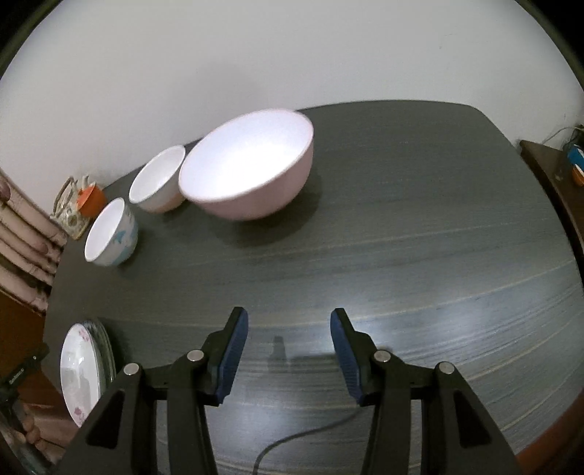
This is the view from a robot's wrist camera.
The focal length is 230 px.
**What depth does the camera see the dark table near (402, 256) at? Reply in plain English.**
Around 19.2 cm.

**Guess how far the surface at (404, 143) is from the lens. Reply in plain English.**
Estimated at 25.8 cm.

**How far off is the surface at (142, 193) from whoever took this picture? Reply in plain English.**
About 29.8 cm from the camera.

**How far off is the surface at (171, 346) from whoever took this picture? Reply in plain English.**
The camera is 20.6 cm from the surface at (171, 346).

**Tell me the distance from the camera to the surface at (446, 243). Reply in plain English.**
Estimated at 18.4 cm.

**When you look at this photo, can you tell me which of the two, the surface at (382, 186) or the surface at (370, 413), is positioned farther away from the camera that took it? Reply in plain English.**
The surface at (382, 186) is farther.

